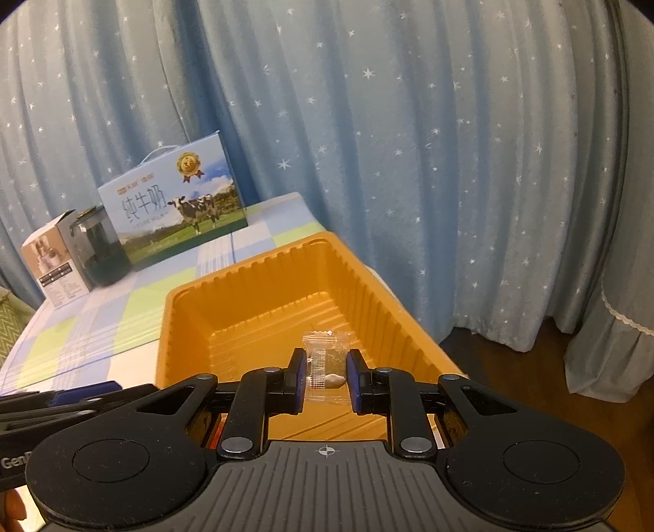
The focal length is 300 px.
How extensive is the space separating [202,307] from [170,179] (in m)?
0.326

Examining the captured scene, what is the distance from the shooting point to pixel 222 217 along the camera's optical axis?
0.595m

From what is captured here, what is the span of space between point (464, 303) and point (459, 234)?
0.303 metres

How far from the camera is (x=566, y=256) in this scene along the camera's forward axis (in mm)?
918

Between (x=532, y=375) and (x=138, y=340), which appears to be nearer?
(x=138, y=340)

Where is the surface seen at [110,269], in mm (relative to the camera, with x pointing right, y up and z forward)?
(-465, 29, 551)

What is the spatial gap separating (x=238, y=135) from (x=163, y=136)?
0.191 metres

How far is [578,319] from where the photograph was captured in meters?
0.961

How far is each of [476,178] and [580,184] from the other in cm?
40.3

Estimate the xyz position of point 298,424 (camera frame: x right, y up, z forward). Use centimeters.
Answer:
(-2.3, -12.1, 24.4)

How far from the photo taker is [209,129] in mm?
687

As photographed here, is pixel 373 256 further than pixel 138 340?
Yes

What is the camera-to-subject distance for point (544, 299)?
0.871m

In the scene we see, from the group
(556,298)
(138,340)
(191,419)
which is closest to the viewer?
(191,419)

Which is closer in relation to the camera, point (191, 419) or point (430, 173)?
point (191, 419)

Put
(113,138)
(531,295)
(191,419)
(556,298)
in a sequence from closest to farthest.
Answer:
(191,419)
(113,138)
(531,295)
(556,298)

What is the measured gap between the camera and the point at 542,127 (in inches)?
23.76

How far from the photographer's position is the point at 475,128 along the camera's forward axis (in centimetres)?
70.5

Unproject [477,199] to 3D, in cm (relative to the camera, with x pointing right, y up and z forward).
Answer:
(47.1, 25.8, 84.5)

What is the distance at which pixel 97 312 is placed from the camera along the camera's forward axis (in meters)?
0.479

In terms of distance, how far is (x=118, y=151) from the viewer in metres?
0.703

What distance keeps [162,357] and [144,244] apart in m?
0.414

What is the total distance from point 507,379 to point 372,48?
3.826 feet
